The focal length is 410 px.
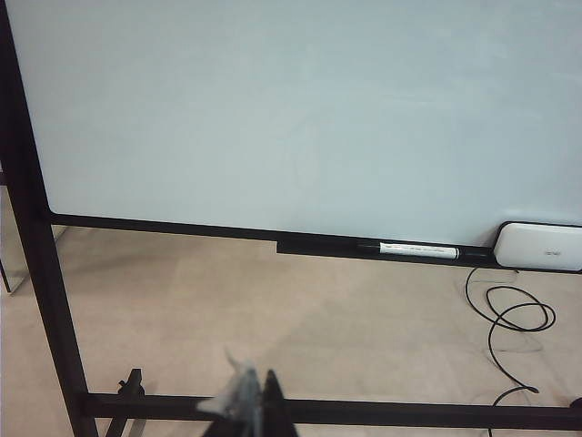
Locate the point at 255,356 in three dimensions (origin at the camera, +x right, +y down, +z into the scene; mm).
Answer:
(-130, 414, 1251)

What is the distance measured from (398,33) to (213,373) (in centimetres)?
104.0

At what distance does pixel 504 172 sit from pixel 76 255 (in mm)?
1567

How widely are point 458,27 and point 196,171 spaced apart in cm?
33.8

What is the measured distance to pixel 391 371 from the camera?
1.244 meters

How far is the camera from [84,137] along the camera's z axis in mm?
490

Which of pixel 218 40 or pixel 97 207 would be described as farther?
pixel 97 207

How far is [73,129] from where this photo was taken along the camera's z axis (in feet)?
1.590

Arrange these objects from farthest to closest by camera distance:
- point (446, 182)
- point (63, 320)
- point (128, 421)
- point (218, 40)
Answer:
point (128, 421)
point (63, 320)
point (446, 182)
point (218, 40)

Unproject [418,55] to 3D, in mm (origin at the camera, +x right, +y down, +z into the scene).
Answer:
(131, -180, 453)

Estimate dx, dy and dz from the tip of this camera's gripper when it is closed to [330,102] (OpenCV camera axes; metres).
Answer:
(0.046, -0.173, 0.382)

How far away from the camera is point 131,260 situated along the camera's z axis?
1.604 metres

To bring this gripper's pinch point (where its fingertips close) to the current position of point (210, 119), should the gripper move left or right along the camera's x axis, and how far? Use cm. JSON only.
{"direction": "left", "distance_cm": 9.4}

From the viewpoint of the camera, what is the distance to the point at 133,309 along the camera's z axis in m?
1.382

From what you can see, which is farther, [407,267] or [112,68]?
[407,267]

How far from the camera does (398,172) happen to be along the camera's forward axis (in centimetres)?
52.1

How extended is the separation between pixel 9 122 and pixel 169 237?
1.333 meters

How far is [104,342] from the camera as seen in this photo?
124.8 cm

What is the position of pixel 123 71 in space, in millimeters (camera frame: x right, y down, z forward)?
(-193, -162, 455)

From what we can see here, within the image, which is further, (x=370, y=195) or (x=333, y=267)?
(x=333, y=267)

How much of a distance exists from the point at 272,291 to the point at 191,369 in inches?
16.51

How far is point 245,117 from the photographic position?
483 mm

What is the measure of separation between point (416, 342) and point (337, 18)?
115.8cm

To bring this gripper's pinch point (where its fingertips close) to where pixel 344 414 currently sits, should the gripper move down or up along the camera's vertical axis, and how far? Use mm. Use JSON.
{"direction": "down", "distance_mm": 309}

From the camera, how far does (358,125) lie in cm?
49.1

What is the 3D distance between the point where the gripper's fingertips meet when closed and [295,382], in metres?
1.166

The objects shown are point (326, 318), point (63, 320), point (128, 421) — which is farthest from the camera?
point (326, 318)
